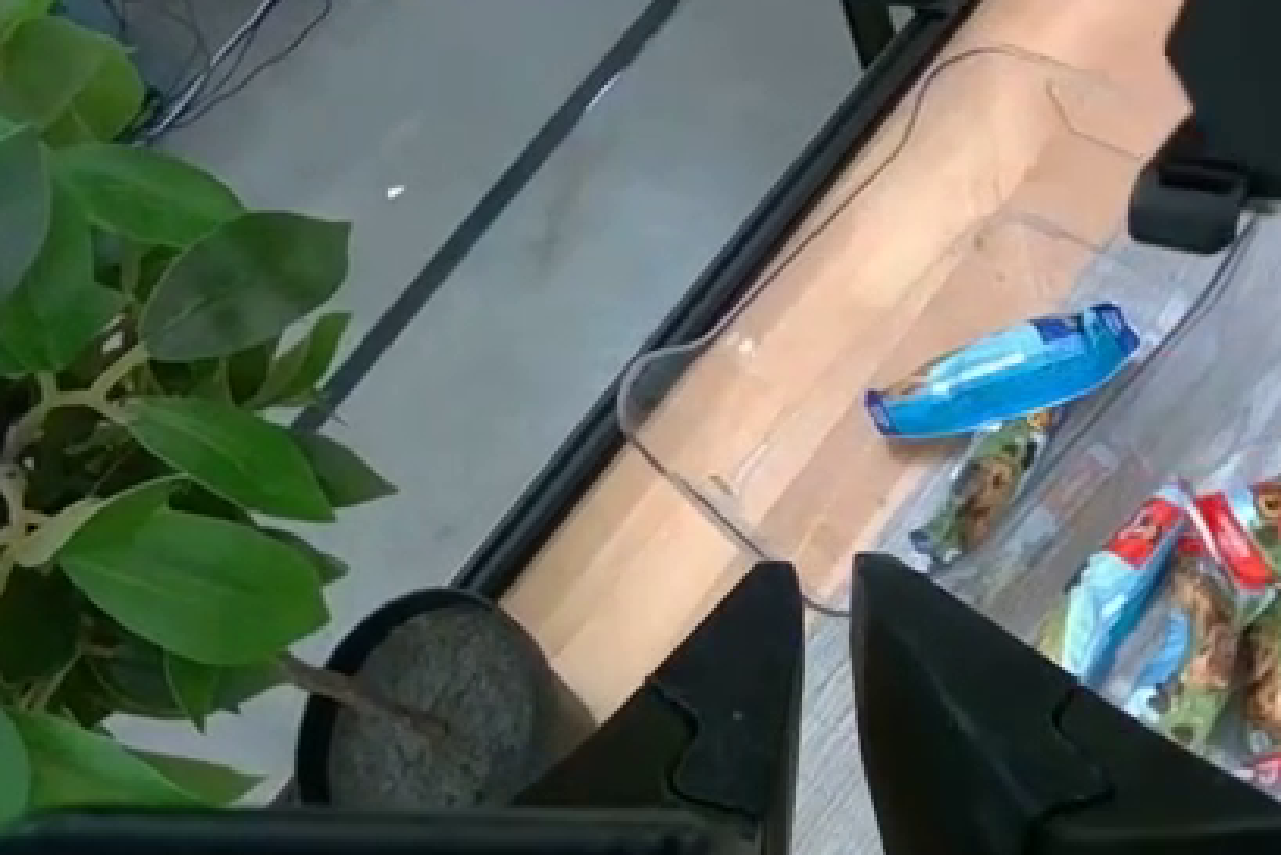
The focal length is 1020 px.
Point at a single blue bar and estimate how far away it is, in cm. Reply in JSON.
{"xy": [1003, 374], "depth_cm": 47.0}
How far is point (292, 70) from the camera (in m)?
2.573
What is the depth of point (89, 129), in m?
0.221
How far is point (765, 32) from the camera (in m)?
1.980
